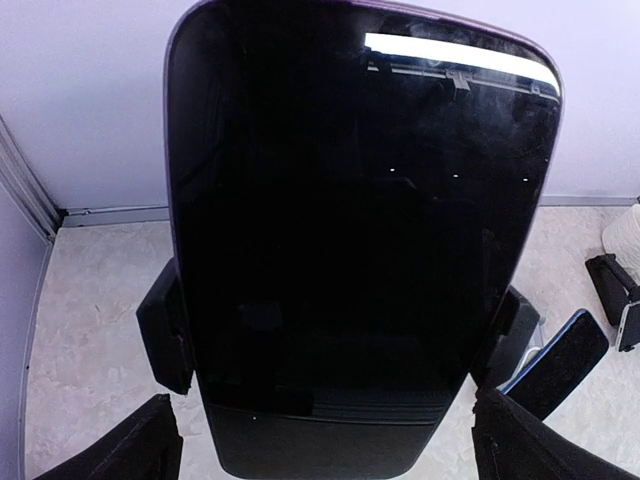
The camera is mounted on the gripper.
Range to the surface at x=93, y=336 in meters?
It's 0.322 metres away.

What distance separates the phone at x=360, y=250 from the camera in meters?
Depth: 0.080 metres.

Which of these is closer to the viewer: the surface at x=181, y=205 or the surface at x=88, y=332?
Should be the surface at x=181, y=205.

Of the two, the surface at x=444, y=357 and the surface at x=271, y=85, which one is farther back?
The surface at x=444, y=357 lies farther out.

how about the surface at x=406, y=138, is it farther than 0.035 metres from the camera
Yes

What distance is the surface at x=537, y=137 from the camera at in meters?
Its depth is about 0.067 metres.

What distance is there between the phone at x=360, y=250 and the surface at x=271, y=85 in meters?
I get 0.041 metres.

